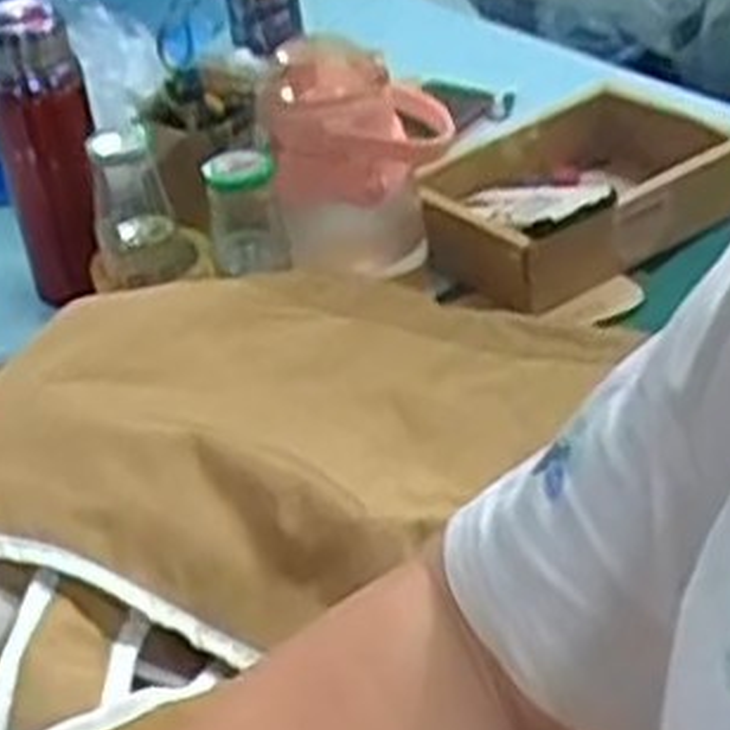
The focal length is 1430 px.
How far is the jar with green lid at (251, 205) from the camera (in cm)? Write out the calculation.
Edges: (237, 150), (254, 273)
True size ~ 9.1 cm
Size in pixels = sqrt((254 - 237)**2 + (273 - 150)**2) = 124 px
Depth = focal length * true size / size in pixels = 1430 * 9.1 / 124 = 104.9 cm
